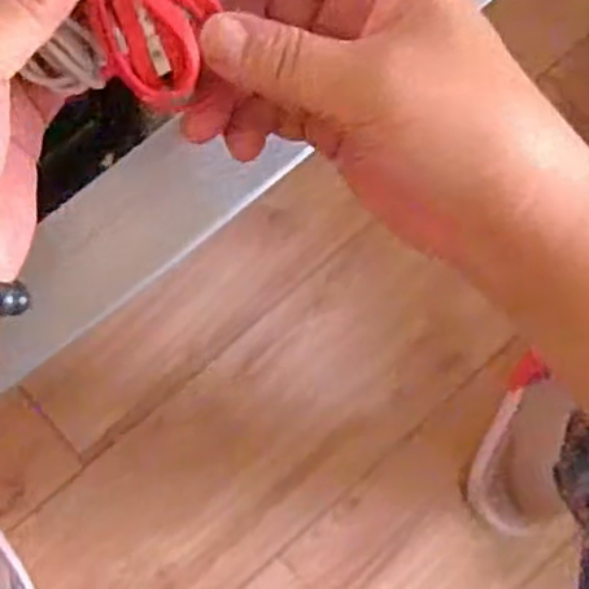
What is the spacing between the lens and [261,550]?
818 millimetres

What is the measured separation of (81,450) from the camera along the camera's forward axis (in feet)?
2.509

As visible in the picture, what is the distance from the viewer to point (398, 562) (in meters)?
0.833

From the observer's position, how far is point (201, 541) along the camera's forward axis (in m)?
0.803

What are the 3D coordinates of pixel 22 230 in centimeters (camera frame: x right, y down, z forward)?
(-8.4, -2.0, 27.1)

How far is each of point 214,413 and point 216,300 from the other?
10.1 cm

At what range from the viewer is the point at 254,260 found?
81.4 cm

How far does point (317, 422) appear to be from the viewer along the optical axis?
83.5 cm

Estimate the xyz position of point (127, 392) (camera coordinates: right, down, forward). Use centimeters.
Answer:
(-14.7, 8.4, 78.3)

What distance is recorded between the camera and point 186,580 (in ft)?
2.603

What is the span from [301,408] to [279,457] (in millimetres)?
48

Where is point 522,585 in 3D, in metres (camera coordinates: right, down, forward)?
(0.191, 0.247, 0.817)

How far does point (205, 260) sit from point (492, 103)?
1.850 feet

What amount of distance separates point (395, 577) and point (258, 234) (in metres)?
0.326

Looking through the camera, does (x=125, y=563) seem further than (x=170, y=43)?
Yes

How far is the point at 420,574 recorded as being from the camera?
2.723ft

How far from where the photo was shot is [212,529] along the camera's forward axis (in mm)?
807

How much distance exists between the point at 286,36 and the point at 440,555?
657 millimetres

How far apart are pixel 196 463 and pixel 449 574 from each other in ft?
0.790
